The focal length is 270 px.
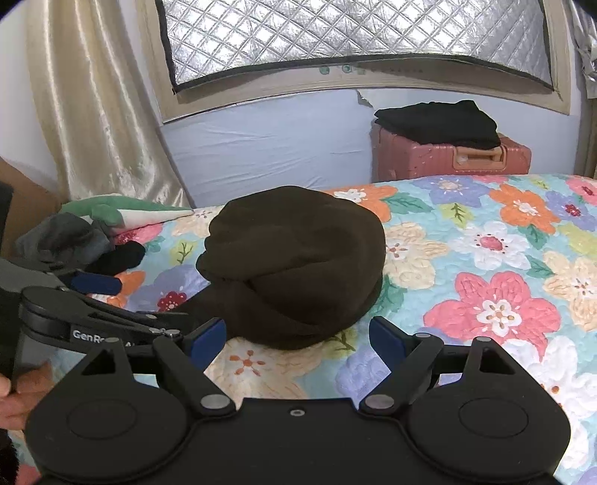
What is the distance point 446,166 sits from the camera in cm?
55.8

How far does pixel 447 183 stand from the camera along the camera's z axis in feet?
1.602

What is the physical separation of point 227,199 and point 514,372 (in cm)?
97.8

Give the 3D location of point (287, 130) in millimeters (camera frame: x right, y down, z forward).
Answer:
(-27, -407, 808)

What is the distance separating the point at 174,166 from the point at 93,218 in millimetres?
457

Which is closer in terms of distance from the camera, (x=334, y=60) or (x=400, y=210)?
(x=400, y=210)

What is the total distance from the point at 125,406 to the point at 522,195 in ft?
2.169

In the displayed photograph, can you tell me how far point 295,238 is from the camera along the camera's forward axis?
0.347 m

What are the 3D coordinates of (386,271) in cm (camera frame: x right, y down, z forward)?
(11.8, 1.5, 35.0)

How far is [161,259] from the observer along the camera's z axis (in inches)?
17.57

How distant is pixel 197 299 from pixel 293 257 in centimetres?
14.4

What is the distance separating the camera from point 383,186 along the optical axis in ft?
1.716

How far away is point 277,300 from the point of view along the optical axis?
0.957ft

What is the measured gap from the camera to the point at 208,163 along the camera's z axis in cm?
86.8

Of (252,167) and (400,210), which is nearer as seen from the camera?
(400,210)

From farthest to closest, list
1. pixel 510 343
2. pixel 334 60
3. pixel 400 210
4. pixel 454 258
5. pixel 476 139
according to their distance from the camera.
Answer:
pixel 334 60, pixel 476 139, pixel 400 210, pixel 454 258, pixel 510 343

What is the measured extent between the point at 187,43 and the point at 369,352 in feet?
2.920

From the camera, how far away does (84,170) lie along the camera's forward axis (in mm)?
587

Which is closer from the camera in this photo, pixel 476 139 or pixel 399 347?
pixel 399 347

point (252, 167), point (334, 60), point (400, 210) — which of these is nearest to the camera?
point (400, 210)

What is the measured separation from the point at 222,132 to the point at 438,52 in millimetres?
715

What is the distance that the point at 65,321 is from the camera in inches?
3.77

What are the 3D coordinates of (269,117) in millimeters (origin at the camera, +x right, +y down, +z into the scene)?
(-82, -441, 782)
